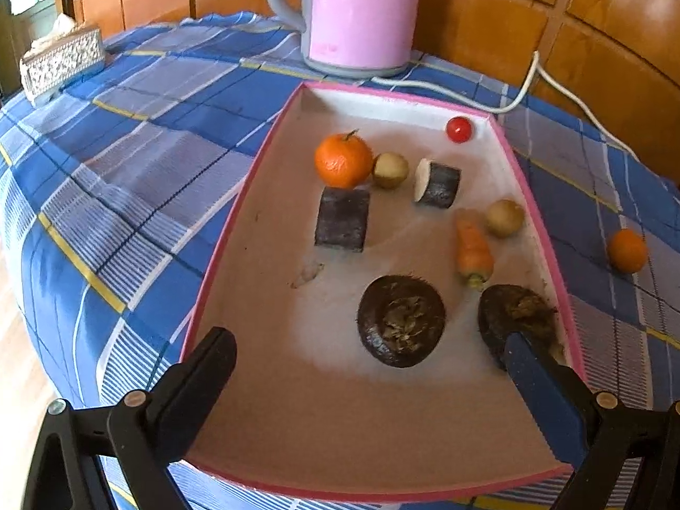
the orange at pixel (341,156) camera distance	8.0in
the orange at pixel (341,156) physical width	1.5in
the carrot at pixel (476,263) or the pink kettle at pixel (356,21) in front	the carrot
